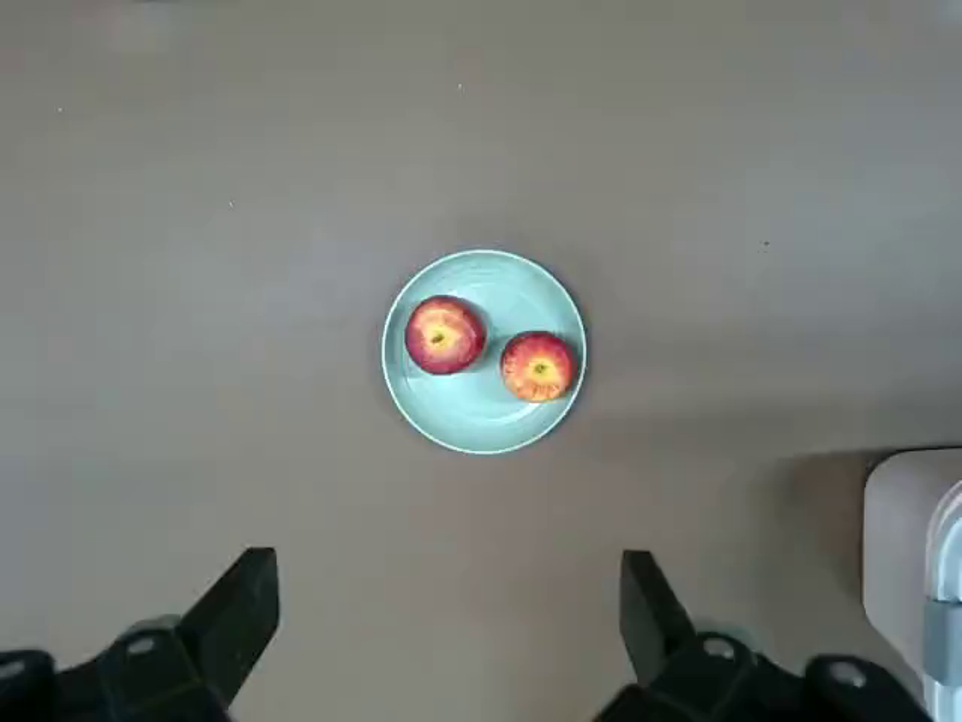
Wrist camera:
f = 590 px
Ignore everything else; how wide is the red apple near <445, 334>, in inches? No need to be exact. Just the number.
=> 3
Width of the green plate near <466, 409> please. Report lengths in inches. No need to be exact. Just the number.
=> 8
Depth estimate for the red apple near <445, 334>, please. Report lengths in inches. No need to be exact. Just the number.
=> 21
How far is the green plate near <466, 409> from the red apple near <445, 334>, in inches? No need to be exact. Just the number.
=> 4
